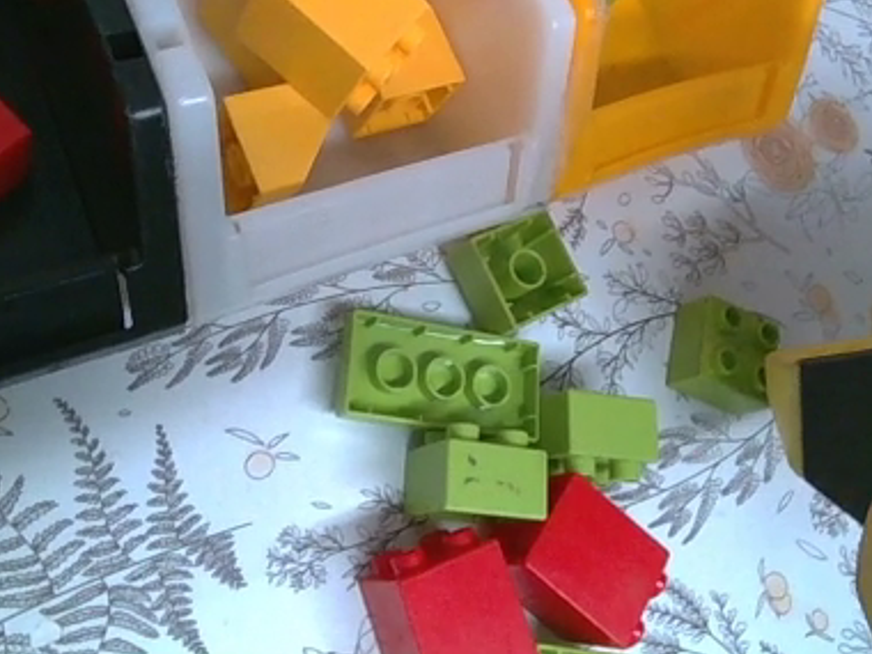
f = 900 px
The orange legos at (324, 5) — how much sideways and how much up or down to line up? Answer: 0.9in to the left and 0.7in up should do it.
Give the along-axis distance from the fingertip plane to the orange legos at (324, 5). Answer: Roughly 6.7in ahead of the tips.
